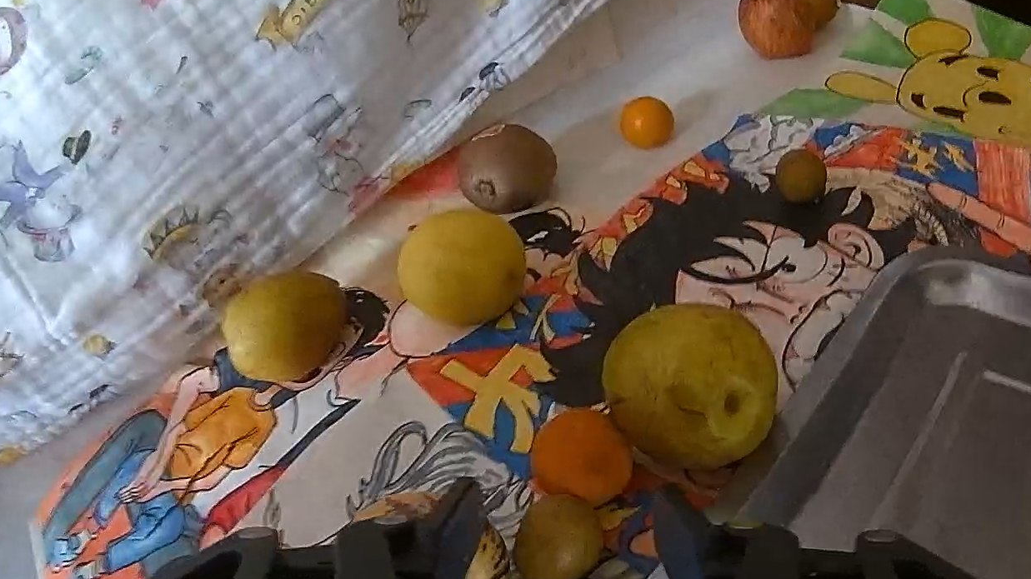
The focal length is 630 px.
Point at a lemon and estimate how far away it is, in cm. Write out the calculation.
Pixel: (463, 261)
Endpoints: (397, 267), (525, 267)
Span in the image = 525 - 397 = 128 px
Real span ~ 5.9 cm
Depth = focal length * real span / span in the image = 630 * 5.9 / 128 = 29.0 cm
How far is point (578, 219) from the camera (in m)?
0.33
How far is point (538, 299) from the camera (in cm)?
29.3
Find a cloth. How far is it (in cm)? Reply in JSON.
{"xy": [190, 12], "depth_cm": 23.2}
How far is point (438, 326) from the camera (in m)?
0.30
